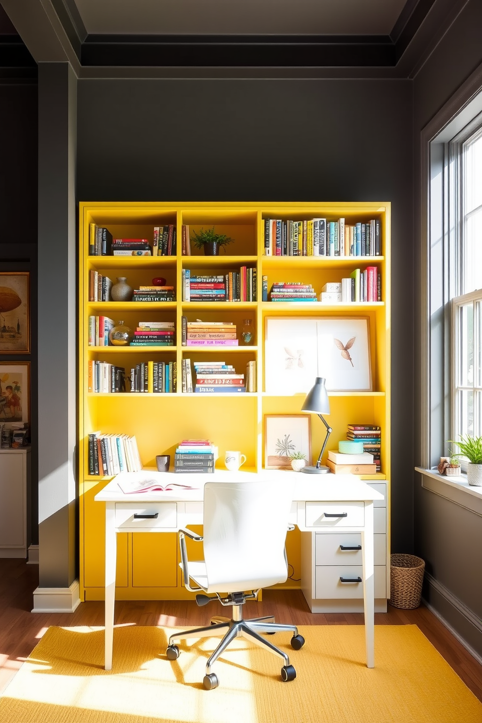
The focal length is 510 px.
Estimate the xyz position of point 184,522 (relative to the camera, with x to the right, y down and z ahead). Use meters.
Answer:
(-0.28, 0.79, 2.51)

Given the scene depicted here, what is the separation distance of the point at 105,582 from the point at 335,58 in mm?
3459

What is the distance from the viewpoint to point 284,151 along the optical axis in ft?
11.0

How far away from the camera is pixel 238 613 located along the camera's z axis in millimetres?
2422

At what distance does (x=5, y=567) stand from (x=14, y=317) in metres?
1.81

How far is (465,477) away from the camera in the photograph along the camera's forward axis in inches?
110

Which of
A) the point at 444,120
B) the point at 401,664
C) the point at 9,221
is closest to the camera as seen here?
the point at 401,664

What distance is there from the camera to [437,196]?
308 cm

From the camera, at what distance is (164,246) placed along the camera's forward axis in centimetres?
312

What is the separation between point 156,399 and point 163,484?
771mm

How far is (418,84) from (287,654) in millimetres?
3389

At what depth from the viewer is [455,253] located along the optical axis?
3.04 metres

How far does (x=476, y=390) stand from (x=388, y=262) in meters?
0.90

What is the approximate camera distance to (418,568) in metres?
2.97

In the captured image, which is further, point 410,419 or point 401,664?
point 410,419

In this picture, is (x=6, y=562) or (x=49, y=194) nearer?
(x=49, y=194)

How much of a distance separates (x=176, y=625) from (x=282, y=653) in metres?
0.74

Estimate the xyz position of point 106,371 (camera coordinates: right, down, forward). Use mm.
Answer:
(-814, 63, 3086)

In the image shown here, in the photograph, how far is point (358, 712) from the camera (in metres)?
2.06

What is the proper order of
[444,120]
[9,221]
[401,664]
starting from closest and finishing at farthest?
1. [401,664]
2. [444,120]
3. [9,221]

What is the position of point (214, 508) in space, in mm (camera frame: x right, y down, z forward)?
(-116, 633, 2195)

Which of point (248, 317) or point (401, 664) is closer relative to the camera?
point (401, 664)

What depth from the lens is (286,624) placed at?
2.72 meters
